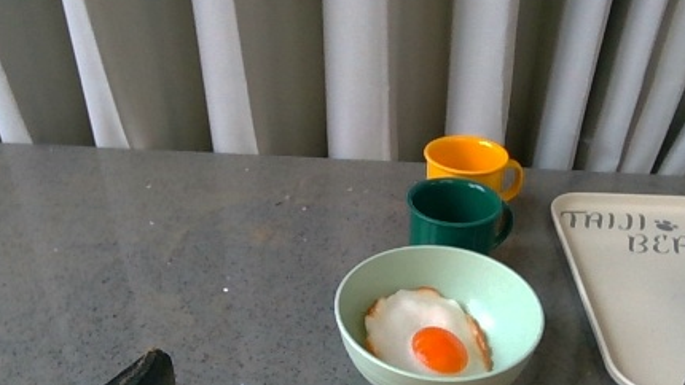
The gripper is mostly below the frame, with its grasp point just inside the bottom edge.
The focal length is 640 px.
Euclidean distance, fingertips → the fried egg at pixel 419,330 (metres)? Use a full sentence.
The gap between the jaw tips and the fried egg at pixel 419,330 is about 0.324 m.
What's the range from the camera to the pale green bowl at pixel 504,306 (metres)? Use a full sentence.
The picture puts the pale green bowl at pixel 504,306 at a depth of 0.432 m.
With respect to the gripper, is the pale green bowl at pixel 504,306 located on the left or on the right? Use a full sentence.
Measured against the claw, the pale green bowl at pixel 504,306 lies right.
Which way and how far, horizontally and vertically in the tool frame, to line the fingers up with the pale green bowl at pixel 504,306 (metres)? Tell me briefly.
You'd move 0.084 m to the right and 0.186 m down.
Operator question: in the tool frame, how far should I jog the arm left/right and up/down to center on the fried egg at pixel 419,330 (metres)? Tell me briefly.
Shift 0.026 m to the right and 0.194 m down.
